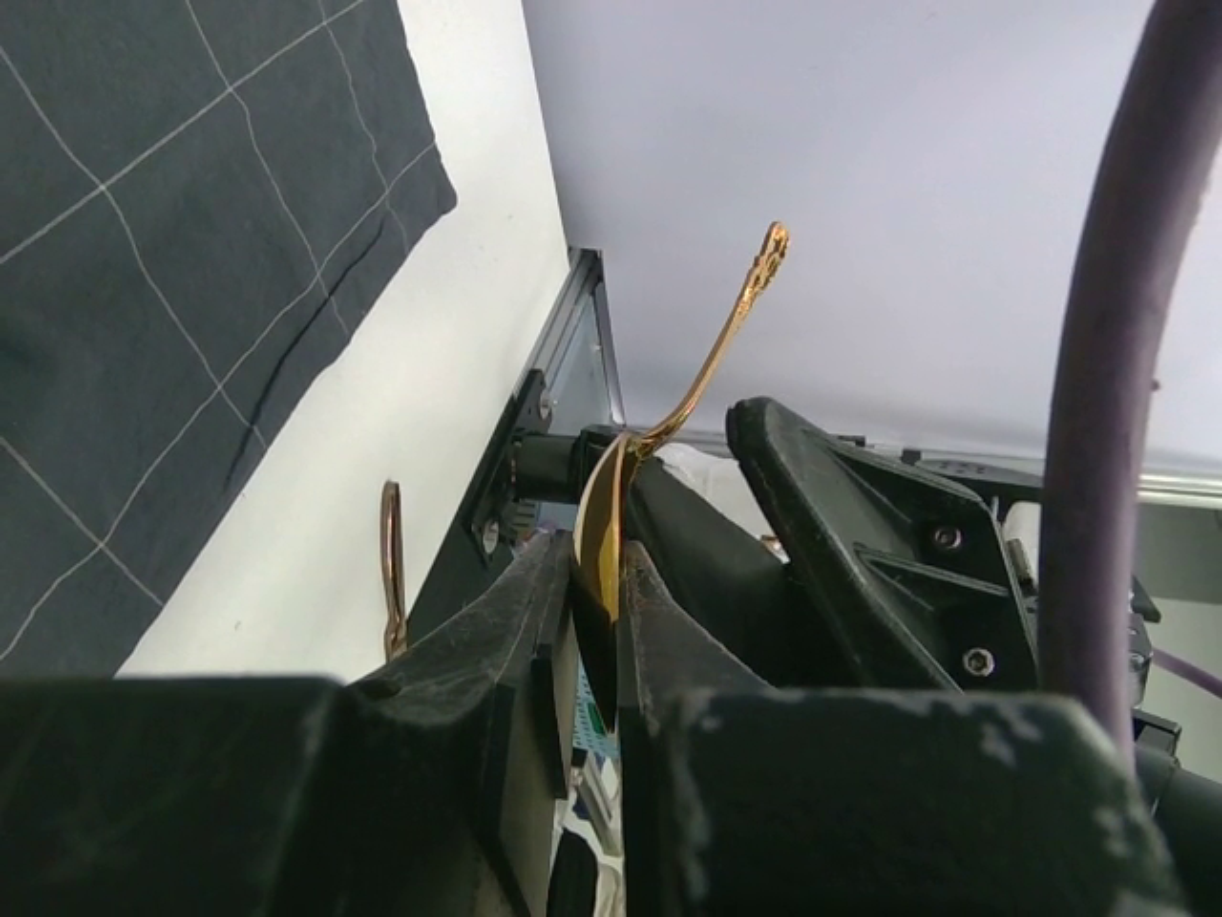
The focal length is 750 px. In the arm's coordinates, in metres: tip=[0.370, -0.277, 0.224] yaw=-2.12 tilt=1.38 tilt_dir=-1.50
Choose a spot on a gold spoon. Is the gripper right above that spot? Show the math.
Gold spoon: pixel (596, 539)
Going straight down, the gripper lands at: (596, 546)
Offset right in the picture ≈ -0.022 m
Offset up in the picture ≈ 0.011 m
Picture right, in the arm's axes = (cos(yaw), sin(yaw)) = (cos(-2.12), sin(-2.12)) = (-0.522, -0.853)
Picture up, in the arm's axes = (-sin(yaw), cos(yaw)) = (0.853, -0.522)
Move = offset right * picture right + offset up * picture up = -0.022 * (-0.522, -0.853) + 0.011 * (0.853, -0.522) = (0.021, 0.013) m
Goal = tip + move = (0.370, -0.277) + (0.021, 0.013) = (0.391, -0.264) m
Length of the move = sqrt(0.021^2 + 0.013^2) = 0.025 m
Lined up (within 0.02 m)? 0.025 >= 0.02, so no
